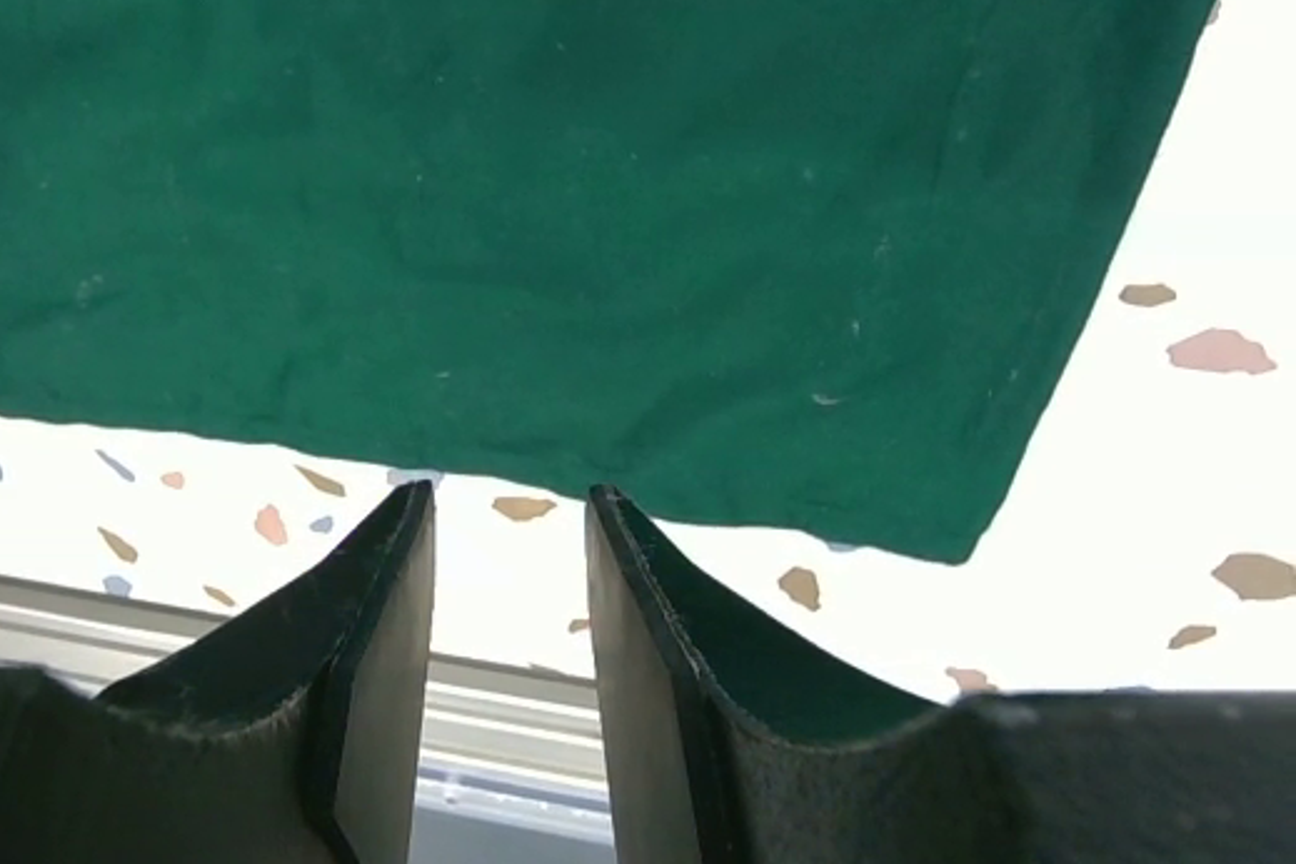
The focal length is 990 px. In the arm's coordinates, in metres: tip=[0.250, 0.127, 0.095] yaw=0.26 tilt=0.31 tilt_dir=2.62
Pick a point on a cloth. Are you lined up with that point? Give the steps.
Cloth: pixel (677, 138)
Going straight down, the gripper lands at: (598, 235)
Gap right in the image ≈ 0.016 m
Gap up in the image ≈ 0.024 m
Image right, in the arm's axes = (cos(yaw), sin(yaw)) = (cos(0.26), sin(0.26)) = (0.966, 0.257)
Image up, in the arm's axes = (-sin(yaw), cos(yaw)) = (-0.257, 0.966)
Move = gap right × image right + gap up × image up = 0.016 × (0.966, 0.257) + 0.024 × (-0.257, 0.966) = (0.009, 0.027) m
Goal = tip + move = (0.250, 0.127) + (0.009, 0.027) = (0.259, 0.154) m
Distance to move = √(0.009² + 0.027²) = 0.028 m
Lined up (within 0.02 m)? 0.028 ≥ 0.02, so no
